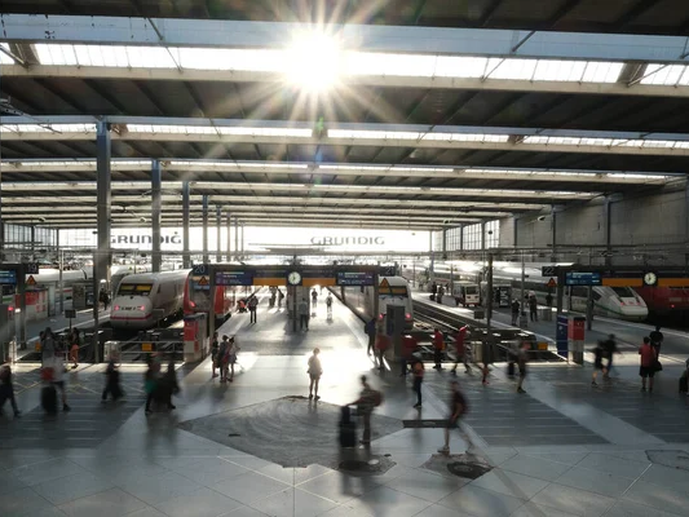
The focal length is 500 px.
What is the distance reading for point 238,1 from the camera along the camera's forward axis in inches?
578

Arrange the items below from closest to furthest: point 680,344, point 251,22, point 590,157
point 251,22 < point 680,344 < point 590,157

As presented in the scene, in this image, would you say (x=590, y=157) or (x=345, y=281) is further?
(x=590, y=157)

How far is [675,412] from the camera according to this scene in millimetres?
11440

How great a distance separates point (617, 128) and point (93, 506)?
89.4ft

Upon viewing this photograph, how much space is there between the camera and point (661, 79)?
20732mm

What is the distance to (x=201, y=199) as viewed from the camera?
6086cm

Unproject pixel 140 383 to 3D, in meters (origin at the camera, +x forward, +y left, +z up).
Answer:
(13.80, 5.64, -3.44)

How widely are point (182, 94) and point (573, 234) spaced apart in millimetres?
42520

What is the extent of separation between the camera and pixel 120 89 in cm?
2224

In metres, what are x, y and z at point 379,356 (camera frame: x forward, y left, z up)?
(16.25, -1.12, -3.15)

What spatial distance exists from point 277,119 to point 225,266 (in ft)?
32.2

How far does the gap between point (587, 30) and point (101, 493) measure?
17618mm

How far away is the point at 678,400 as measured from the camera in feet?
41.2

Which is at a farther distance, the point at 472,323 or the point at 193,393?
the point at 472,323

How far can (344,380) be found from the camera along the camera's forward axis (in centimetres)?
1415

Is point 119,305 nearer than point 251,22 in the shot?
No

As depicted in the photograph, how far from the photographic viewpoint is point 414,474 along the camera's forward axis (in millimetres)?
7924

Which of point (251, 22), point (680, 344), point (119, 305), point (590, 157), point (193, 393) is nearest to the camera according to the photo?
point (193, 393)

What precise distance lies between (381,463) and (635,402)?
297 inches

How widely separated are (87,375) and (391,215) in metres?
53.1

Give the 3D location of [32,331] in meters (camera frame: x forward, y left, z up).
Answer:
(24.37, 15.22, -3.57)

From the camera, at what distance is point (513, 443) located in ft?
30.9
